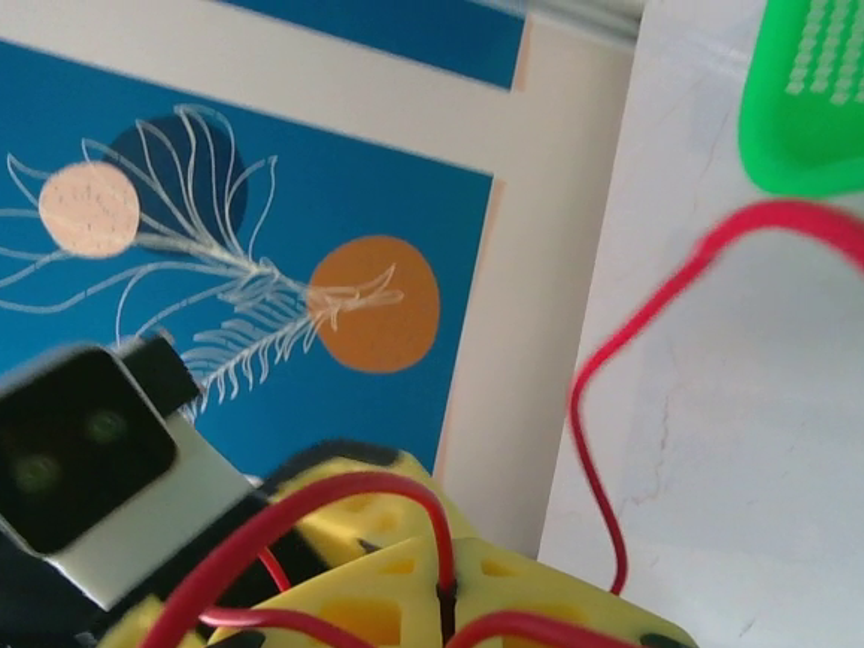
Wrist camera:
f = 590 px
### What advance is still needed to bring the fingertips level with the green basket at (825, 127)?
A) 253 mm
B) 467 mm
A) 253 mm

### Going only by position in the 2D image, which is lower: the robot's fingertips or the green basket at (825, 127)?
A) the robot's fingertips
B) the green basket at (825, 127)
A) the robot's fingertips

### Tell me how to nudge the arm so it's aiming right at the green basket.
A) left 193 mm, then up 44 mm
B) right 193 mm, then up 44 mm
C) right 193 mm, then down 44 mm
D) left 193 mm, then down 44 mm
B) right 193 mm, then up 44 mm

